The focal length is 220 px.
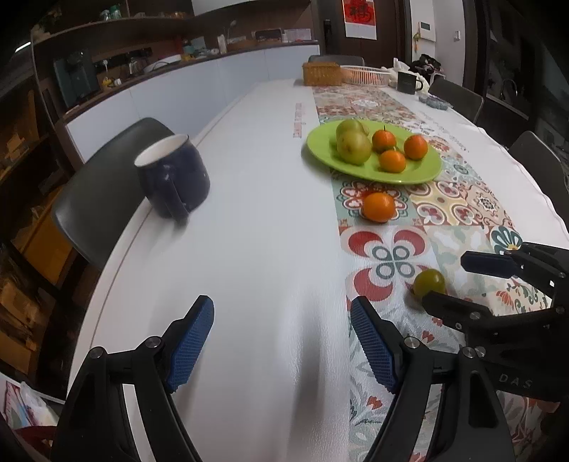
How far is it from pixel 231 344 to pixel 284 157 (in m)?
0.279

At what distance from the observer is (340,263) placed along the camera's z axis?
19.2 cm

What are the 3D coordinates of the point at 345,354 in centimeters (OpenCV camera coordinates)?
(4.7, 8.3, 14.1)

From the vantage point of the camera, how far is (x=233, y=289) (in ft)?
0.618

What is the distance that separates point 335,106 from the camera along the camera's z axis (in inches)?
19.88

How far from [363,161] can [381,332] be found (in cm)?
24.5

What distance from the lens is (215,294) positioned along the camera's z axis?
0.613ft

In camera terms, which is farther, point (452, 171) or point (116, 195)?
point (116, 195)

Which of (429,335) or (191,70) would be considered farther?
(191,70)

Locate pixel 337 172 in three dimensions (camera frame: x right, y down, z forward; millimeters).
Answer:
(77, -96, 285)

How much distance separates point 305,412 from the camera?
0.383ft

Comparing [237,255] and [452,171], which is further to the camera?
[452,171]

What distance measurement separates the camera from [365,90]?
25.83 inches

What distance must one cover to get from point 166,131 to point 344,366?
0.563 metres

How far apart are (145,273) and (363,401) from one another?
0.244m

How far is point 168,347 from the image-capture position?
0.070m

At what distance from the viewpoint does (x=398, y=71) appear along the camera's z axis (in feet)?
2.046

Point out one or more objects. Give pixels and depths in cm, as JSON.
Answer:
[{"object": "small green fruit", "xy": [429, 282], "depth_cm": 14.3}, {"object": "loose orange", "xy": [378, 207], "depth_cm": 19.9}, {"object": "grey chair", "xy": [103, 185], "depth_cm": 27.9}, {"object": "black mug", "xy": [407, 82], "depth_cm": 61.7}, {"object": "wicker basket", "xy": [322, 73], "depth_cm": 68.5}, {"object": "pink basket", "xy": [366, 75], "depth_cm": 68.4}]
